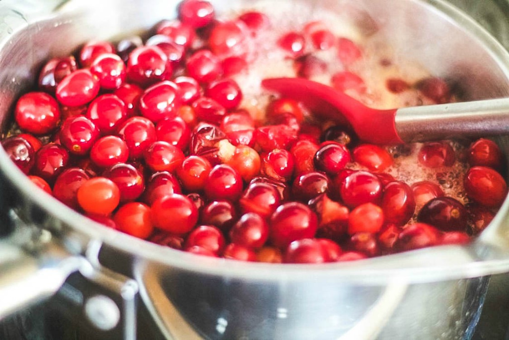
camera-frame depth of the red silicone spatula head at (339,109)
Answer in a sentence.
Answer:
The distance from the camera to the red silicone spatula head at (339,109) is 13.1 inches.
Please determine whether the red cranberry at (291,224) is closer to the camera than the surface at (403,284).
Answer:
No
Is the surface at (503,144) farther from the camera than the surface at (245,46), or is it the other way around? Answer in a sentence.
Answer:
Of the surface at (503,144) and the surface at (245,46), the one farther from the camera is the surface at (245,46).
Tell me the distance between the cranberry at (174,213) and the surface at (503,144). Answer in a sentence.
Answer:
The cranberry at (174,213) and the surface at (503,144) sit about 5.4 inches from each other.
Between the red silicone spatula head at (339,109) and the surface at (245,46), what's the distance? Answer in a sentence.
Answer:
The red silicone spatula head at (339,109) and the surface at (245,46) are 2.5 inches apart.
